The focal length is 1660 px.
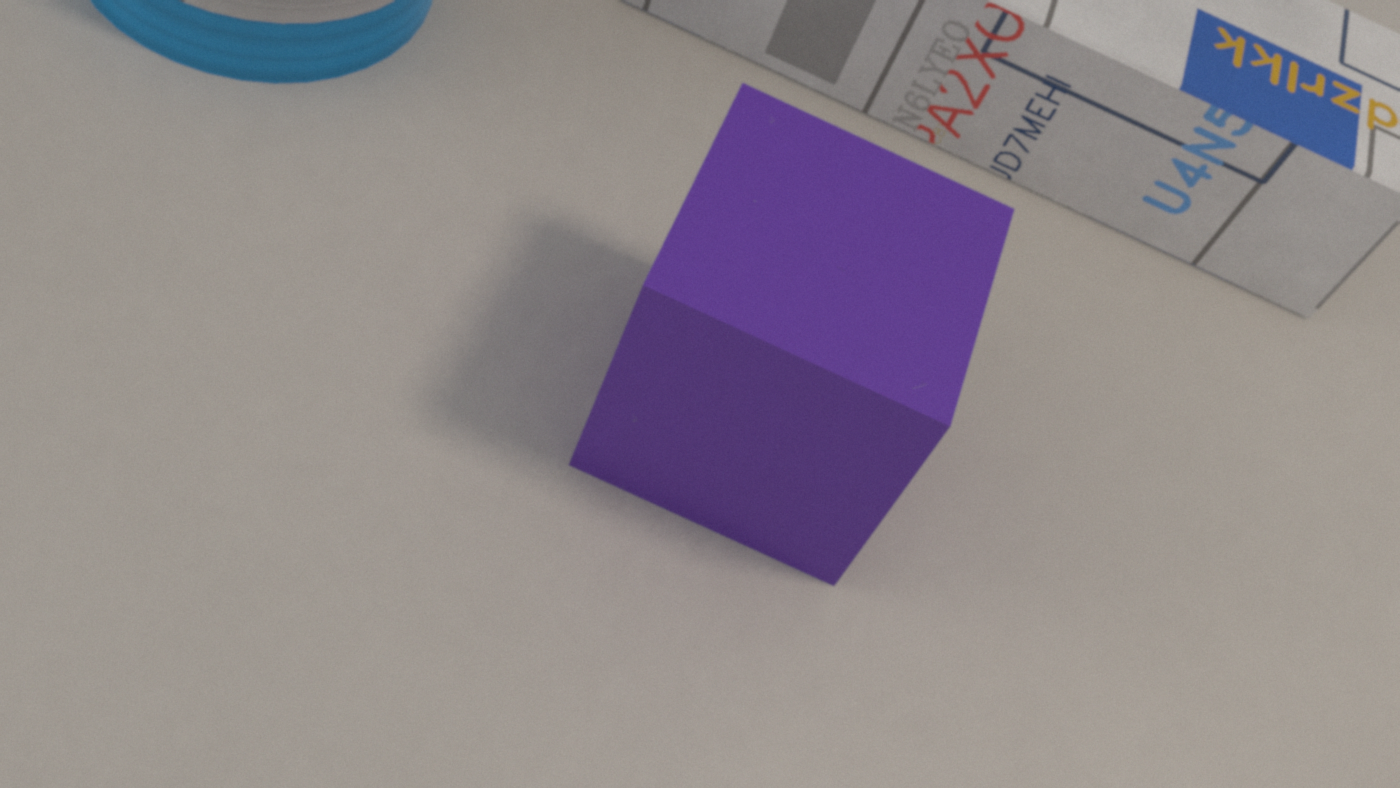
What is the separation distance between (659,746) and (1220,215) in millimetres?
165

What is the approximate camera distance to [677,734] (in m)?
0.250

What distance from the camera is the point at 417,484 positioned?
0.262 metres

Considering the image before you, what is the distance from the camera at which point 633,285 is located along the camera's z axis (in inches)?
11.73

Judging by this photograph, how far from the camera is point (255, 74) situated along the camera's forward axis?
298 mm

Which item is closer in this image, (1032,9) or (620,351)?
(620,351)

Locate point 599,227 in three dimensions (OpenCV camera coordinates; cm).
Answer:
(-1.8, -3.0, 30.4)

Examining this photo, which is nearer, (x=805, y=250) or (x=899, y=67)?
(x=805, y=250)

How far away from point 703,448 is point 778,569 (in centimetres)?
2.8

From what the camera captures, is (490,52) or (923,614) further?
(490,52)

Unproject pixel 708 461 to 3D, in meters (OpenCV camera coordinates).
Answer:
(0.001, 0.011, 0.259)

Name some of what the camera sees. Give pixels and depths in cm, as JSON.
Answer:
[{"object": "cube", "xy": [796, 338], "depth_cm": 23.7}]

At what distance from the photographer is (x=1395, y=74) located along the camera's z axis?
0.336m

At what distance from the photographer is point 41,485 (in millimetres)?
243

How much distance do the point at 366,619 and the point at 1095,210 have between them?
17.7cm

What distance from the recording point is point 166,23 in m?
0.291

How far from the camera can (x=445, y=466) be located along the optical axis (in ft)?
0.869

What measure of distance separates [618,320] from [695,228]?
0.170 feet
